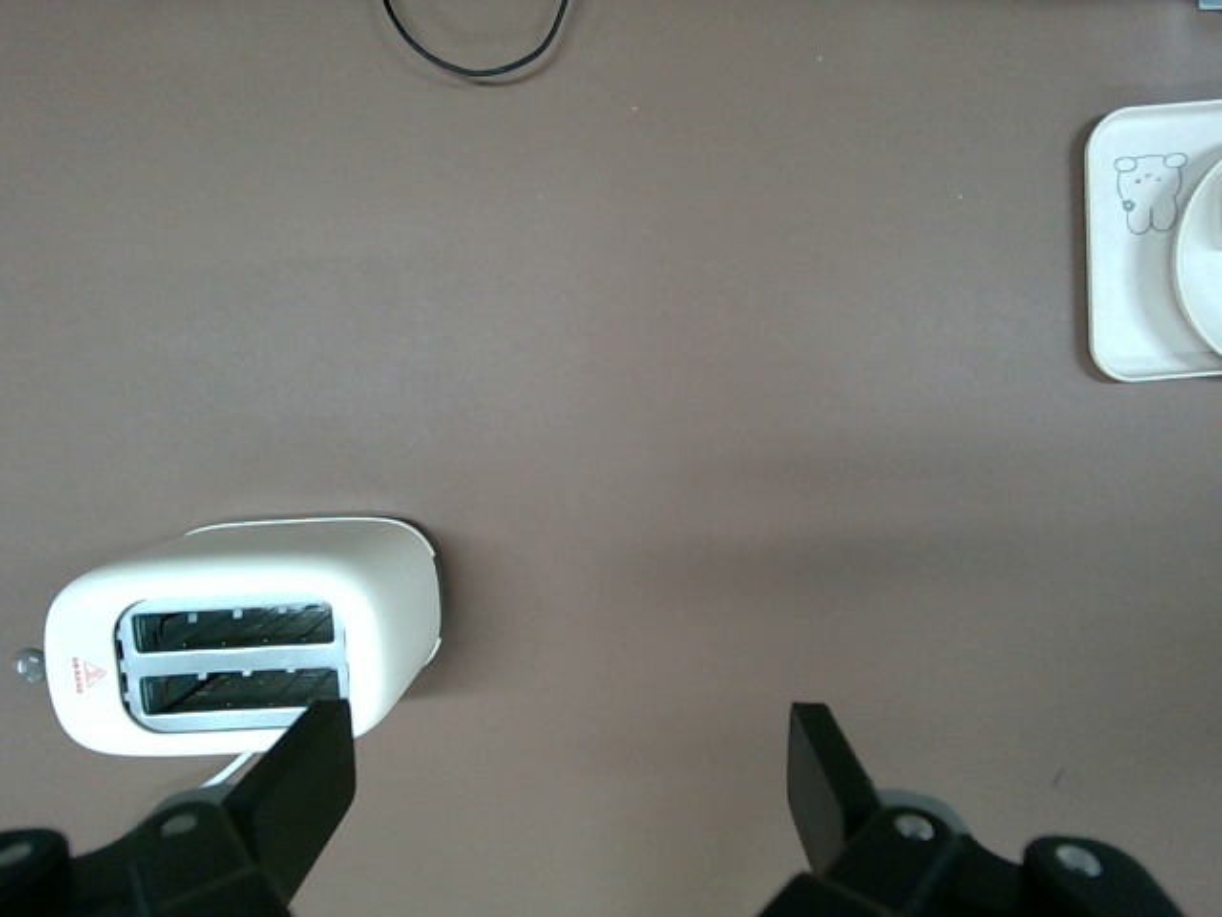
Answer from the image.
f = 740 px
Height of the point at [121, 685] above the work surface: 157 mm
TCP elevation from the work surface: 461 mm
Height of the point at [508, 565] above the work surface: 0 mm
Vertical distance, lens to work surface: 619 mm
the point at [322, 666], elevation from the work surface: 153 mm
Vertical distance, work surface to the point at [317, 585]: 163 mm
